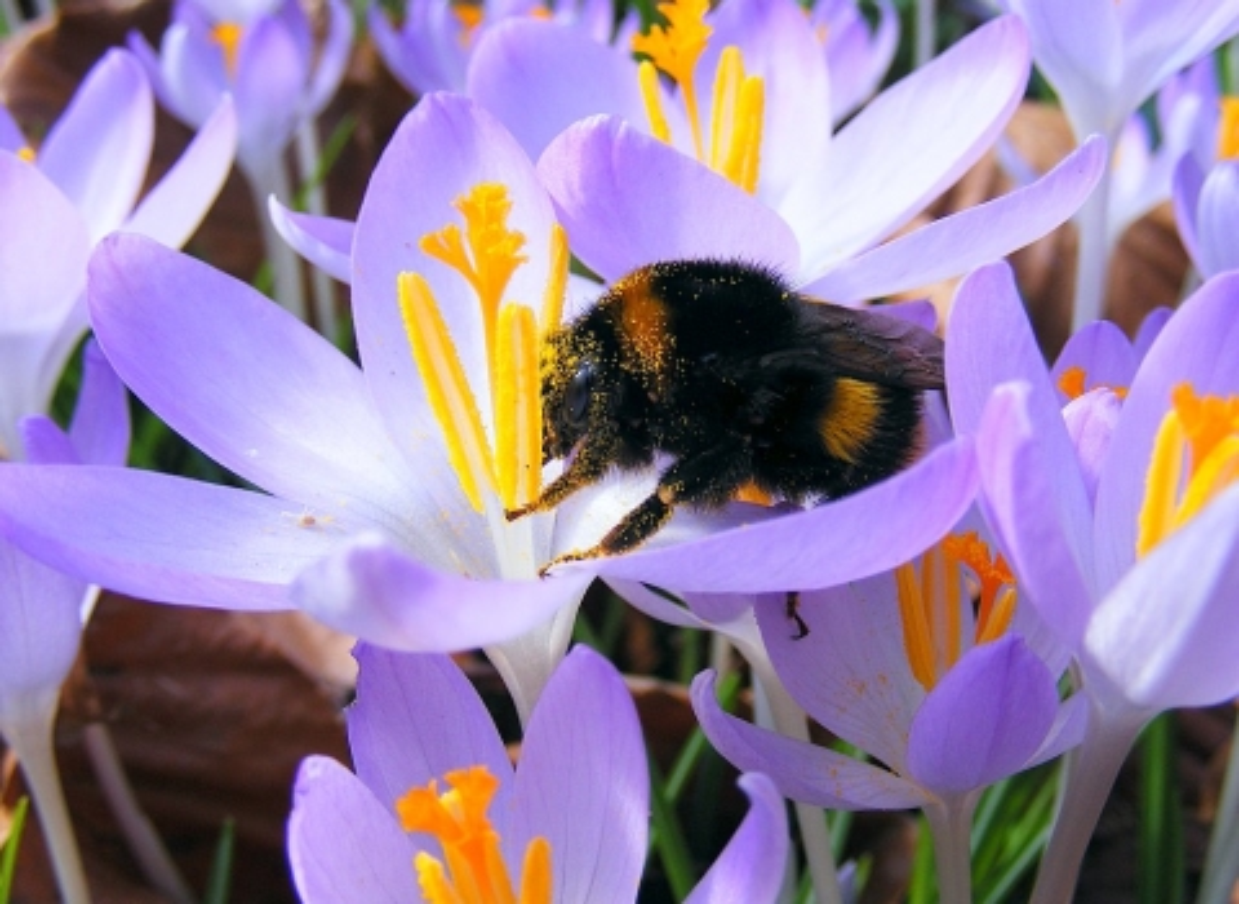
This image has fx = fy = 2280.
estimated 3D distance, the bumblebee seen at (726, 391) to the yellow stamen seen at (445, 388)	2 cm
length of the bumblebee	2 cm
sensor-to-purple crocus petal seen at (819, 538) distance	10 cm
